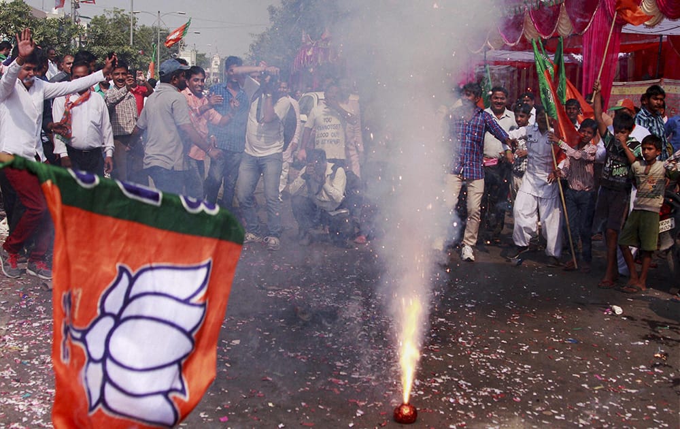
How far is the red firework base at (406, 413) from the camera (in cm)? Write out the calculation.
Opposite edges: (393, 414), (417, 414)
True size ~ 13.6 cm
Size in pixels = 417 - 393 = 24 px
Focal length ~ 630 px
Distance from the camera = focal length * true size / size in pixels = 630 * 13.6 / 24 = 357.0 cm
